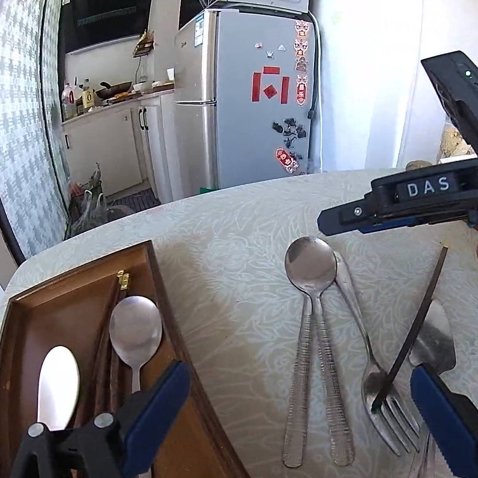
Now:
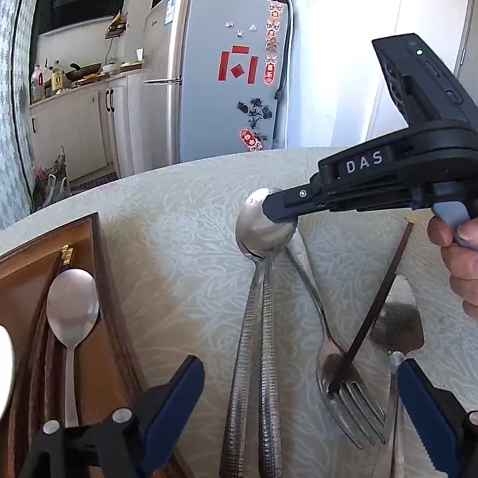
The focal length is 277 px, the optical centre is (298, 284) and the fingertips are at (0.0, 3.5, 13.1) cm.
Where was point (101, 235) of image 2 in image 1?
[156, 262]
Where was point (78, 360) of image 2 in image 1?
[144, 379]
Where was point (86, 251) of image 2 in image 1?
[140, 275]
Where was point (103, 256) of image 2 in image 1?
[161, 283]
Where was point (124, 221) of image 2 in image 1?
[175, 247]
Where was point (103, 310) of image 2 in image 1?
[166, 335]
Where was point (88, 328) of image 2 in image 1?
[152, 350]
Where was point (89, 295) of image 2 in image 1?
[152, 321]
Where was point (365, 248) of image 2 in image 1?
[404, 274]
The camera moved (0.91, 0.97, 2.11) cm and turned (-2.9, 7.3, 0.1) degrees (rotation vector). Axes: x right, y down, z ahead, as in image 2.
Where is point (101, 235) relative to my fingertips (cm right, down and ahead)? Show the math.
Same point in image 1: (156, 262)
Lens distortion: too large to triangulate
Estimated depth ≈ 17.2 cm
Right of the camera ≈ -15.2 cm
Down from the camera ≈ -3.8 cm
Offset = (right, down, depth) - fingertips = (-15.2, -3.8, 17.2) - (0.0, 3.5, 13.1) = (-15.2, -7.3, 4.1) cm
Would the fingertips close on that exact spot? no
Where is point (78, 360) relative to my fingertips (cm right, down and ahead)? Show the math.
Same point in image 1: (144, 379)
Lens distortion: too large to triangulate
Estimated depth ≈ 11.8 cm
Right of the camera ≈ -12.7 cm
Down from the camera ≈ 4.4 cm
Offset = (right, down, depth) - fingertips = (-12.7, 4.4, 11.8) - (0.0, 3.5, 13.1) = (-12.7, 0.9, -1.3) cm
Would the fingertips close on that exact spot? no
